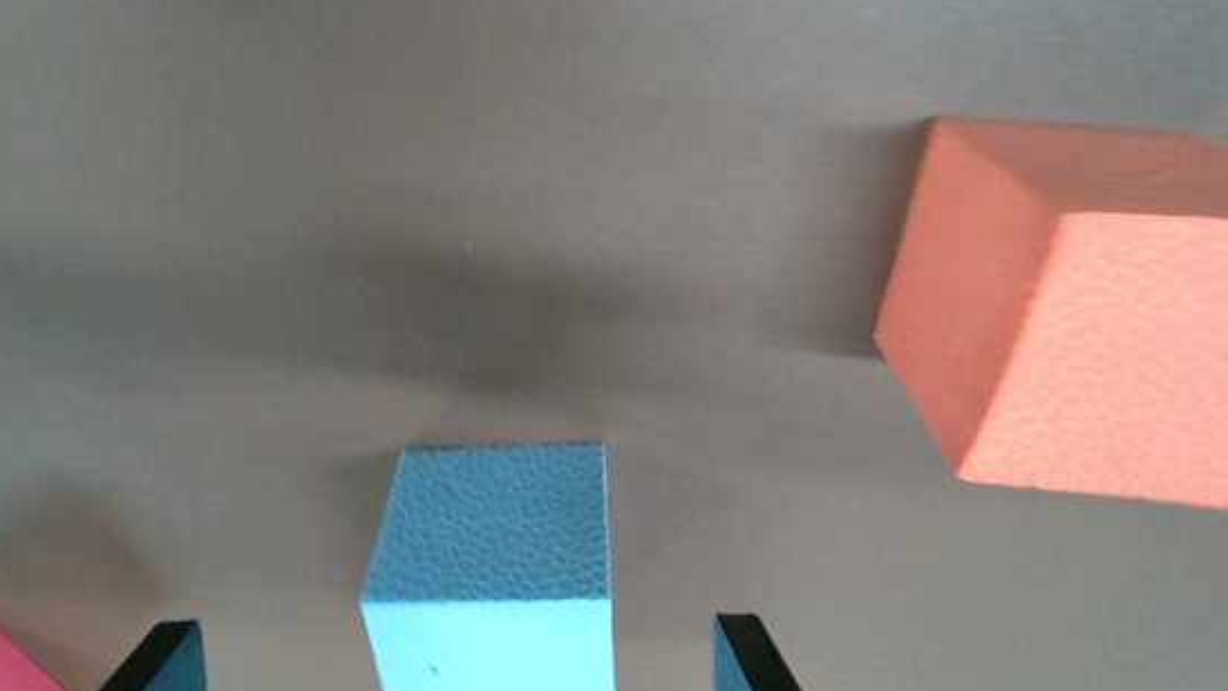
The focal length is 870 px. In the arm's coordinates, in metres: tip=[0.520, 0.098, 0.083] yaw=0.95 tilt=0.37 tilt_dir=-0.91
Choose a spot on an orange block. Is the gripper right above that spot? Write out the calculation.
Orange block: at (1052, 329)
Spot straight below the gripper: (511, 383)
Gap right in the picture ≈ 0.107 m
Gap up in the picture ≈ 0.053 m
Picture right, in the arm's axes = (cos(yaw), sin(yaw)) = (cos(0.95), sin(0.95)) = (0.582, 0.813)
Picture up, in the arm's axes = (-sin(yaw), cos(yaw)) = (-0.813, 0.582)
Move = gap right × picture right + gap up × picture up = 0.107 × (0.582, 0.813) + 0.053 × (-0.813, 0.582) = (0.019, 0.118) m
Target = tip + move = (0.520, 0.098) + (0.019, 0.118) = (0.539, 0.216) m
Distance to move = √(0.019² + 0.118²) = 0.120 m
Lined up (within 0.02 m)? 0.120 ≥ 0.02, so no
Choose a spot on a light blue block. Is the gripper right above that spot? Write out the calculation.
Light blue block: at (490, 575)
Spot straight below the gripper: (511, 383)
Gap right in the picture ≈ 0.000 m
Gap up in the picture ≈ -0.027 m
Picture right, in the arm's axes = (cos(yaw), sin(yaw)) = (cos(0.95), sin(0.95)) = (0.582, 0.813)
Picture up, in the arm's axes = (-sin(yaw), cos(yaw)) = (-0.813, 0.582)
Move = gap right × picture right + gap up × picture up = 0.000 × (0.582, 0.813) + (-0.027) × (-0.813, 0.582) = (0.022, -0.016) m
Target = tip + move = (0.520, 0.098) + (0.022, -0.016) = (0.542, 0.082) m
Distance to move = √(0.022² + (-0.016)²) = 0.027 m
Lined up (within 0.02 m)? 0.027 ≥ 0.02, so no
